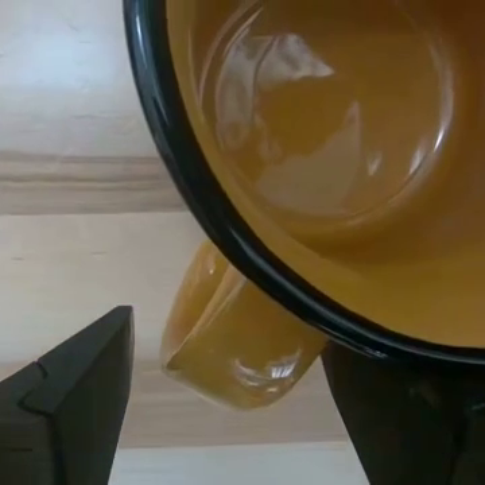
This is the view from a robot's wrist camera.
### Project the fingertip-to-glossy yellow-orange mug at pixel (381,130) vector onto the approach axis: how long is it? Give it in centimeters. Tell me briefly.
About 5.1 cm along the axis.

### How should I move, left or right, to get my gripper in line with the glossy yellow-orange mug at pixel (381,130)? Tell me briefly.
Right.

### Up or down, going by the wrist camera, to point the end effector at the glossy yellow-orange mug at pixel (381,130)? Answer in a sentence.
Head up to aim at the glossy yellow-orange mug at pixel (381,130).

